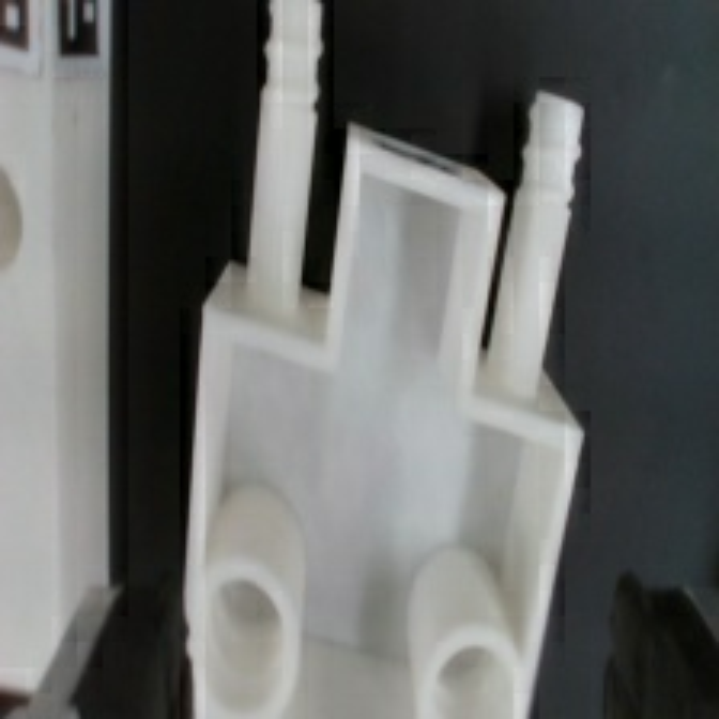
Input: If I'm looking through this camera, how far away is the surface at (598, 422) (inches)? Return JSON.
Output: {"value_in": 6.6}
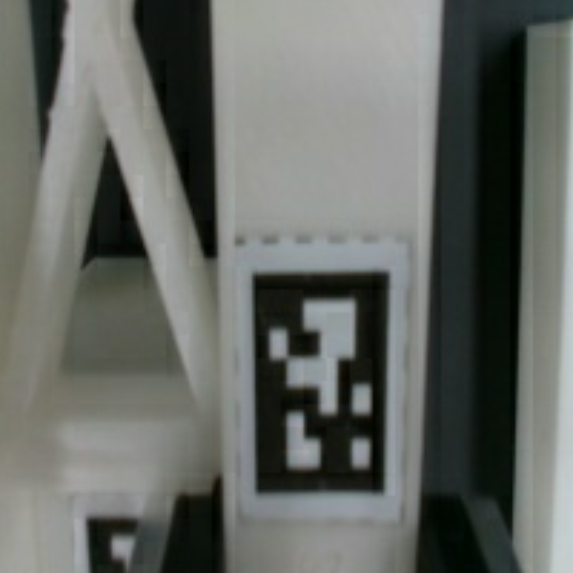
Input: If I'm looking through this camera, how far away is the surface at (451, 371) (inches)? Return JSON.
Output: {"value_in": 7.5}
